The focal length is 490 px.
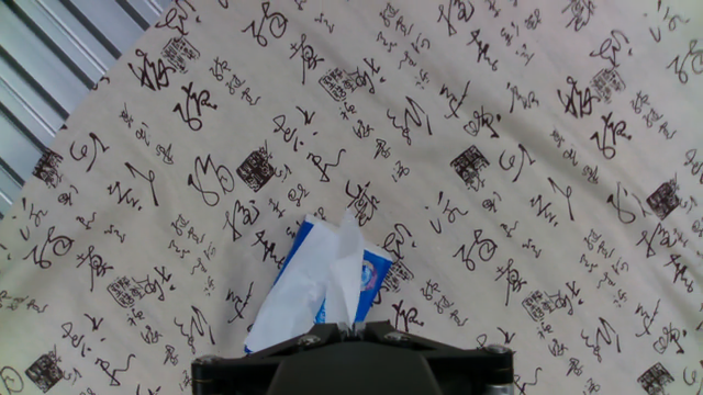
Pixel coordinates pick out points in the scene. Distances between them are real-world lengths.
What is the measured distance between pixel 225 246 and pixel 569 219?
1.162 ft

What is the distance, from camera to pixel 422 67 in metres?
0.50

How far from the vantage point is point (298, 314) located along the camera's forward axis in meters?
0.46

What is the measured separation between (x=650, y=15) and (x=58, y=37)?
1.928 feet

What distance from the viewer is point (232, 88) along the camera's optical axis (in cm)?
48.7

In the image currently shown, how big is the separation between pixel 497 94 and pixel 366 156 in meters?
0.14

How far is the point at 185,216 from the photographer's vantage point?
0.50m

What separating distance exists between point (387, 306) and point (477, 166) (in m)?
0.17

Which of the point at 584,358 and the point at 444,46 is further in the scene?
the point at 584,358

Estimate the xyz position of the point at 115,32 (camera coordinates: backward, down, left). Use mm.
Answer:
(-484, -168, 233)

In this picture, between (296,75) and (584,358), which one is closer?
(296,75)

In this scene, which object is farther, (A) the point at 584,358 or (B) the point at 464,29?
(A) the point at 584,358

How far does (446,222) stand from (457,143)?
8.2 centimetres

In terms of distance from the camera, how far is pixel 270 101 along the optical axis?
487 millimetres

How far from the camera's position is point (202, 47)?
0.48 m

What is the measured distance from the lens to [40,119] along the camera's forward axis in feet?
1.60

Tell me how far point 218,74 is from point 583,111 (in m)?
0.37

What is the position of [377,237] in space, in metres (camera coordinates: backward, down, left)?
(-0.509, 0.034, -0.022)

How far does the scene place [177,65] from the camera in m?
0.48

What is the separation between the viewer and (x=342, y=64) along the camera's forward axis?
0.49m

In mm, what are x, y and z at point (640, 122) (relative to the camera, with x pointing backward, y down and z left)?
(-512, -85, -293)
